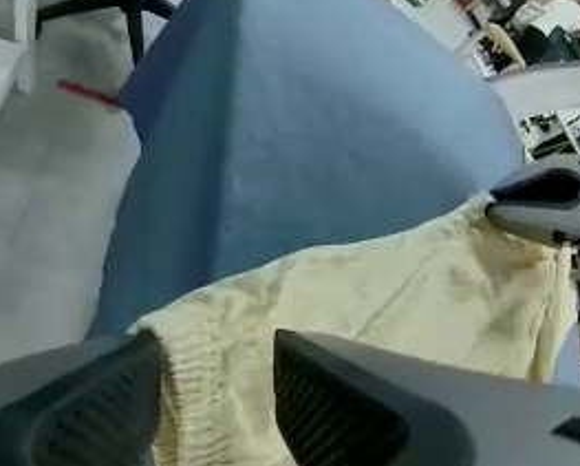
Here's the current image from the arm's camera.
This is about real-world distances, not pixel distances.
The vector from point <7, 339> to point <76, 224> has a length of 29.9 centimeters.
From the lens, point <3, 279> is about 54.9 centimeters away.
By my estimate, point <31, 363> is 6.0 centimeters from the camera.
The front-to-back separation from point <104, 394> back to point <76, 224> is 60.9 centimeters.
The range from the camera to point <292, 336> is 10.3 centimeters.
